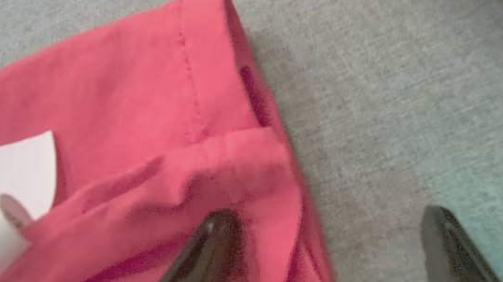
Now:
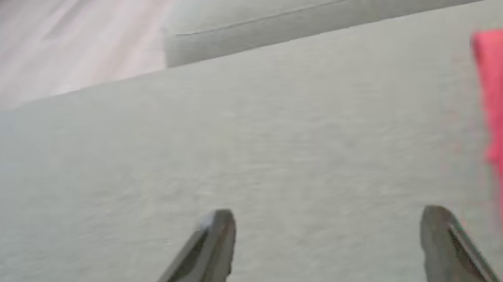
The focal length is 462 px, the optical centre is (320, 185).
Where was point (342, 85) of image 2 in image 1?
out of view
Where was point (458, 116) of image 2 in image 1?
out of view
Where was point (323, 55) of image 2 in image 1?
out of view
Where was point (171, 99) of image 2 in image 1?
out of view
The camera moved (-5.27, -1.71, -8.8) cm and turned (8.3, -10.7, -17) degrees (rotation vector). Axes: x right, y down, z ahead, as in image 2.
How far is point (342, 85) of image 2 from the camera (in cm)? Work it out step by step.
Same point in image 1: out of view, so can't triangulate
Estimated depth ~ 31.4 cm
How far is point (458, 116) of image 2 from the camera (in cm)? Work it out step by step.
Same point in image 1: out of view, so can't triangulate
Estimated depth ~ 26.2 cm
